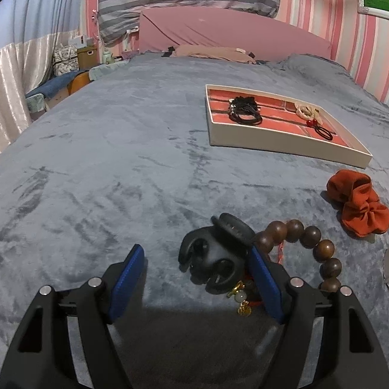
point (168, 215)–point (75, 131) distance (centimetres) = 26
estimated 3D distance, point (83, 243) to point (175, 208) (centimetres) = 9
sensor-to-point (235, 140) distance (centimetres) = 24
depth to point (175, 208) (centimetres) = 17
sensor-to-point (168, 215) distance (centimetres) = 16
